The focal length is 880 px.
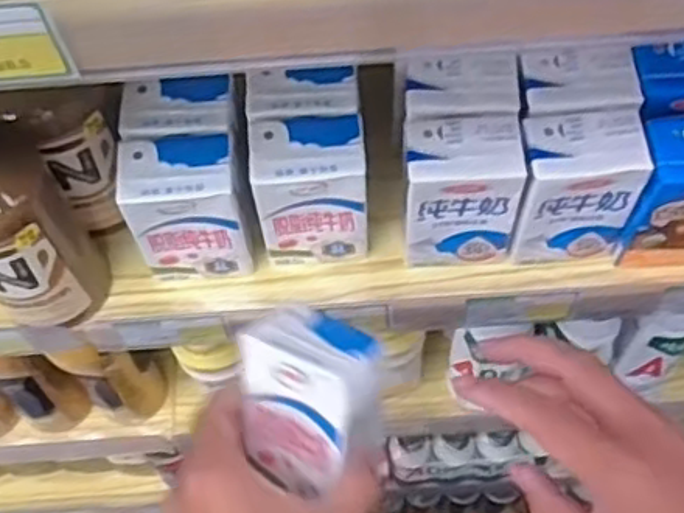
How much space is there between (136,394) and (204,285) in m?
0.242

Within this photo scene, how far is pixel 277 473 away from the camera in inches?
18.63

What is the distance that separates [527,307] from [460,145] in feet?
0.426

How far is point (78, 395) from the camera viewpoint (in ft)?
2.562

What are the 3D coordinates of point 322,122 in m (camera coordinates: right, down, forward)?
(-0.011, -0.076, 0.494)

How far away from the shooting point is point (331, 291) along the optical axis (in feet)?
1.878

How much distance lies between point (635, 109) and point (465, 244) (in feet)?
0.420

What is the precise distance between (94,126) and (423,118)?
186mm

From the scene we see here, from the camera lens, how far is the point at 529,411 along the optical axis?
37.9 centimetres

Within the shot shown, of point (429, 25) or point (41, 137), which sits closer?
point (429, 25)

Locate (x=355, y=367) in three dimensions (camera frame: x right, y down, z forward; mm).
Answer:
(6, 54, 422)

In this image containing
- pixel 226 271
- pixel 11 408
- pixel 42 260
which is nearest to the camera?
pixel 42 260

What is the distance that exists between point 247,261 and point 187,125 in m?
0.101

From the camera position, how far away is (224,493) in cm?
39.3

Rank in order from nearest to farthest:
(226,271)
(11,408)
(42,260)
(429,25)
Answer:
(429,25) < (42,260) < (226,271) < (11,408)

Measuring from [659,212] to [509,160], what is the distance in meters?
0.099

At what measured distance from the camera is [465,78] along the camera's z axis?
502 mm

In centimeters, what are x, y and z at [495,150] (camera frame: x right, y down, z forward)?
(8.4, -5.8, 48.1)

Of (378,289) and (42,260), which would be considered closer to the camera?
(42,260)

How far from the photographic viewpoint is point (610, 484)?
360 millimetres

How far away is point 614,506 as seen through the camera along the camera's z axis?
0.359 meters

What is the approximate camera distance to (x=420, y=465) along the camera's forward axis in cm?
97.8

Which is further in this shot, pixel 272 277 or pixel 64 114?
pixel 272 277
